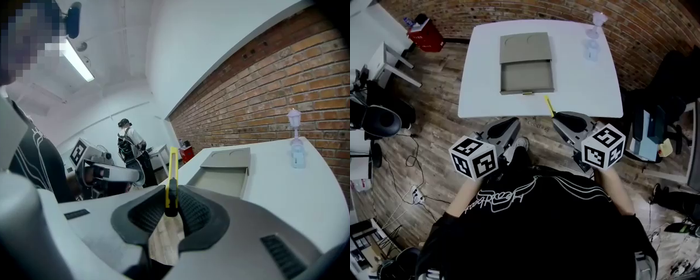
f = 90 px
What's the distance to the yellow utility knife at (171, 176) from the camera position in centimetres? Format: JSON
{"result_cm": 11.4}
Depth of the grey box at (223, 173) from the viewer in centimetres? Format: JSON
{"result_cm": 36.5}
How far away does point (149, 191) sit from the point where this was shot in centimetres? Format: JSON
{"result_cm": 8.4}
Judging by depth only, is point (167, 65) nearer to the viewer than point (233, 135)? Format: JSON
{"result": false}
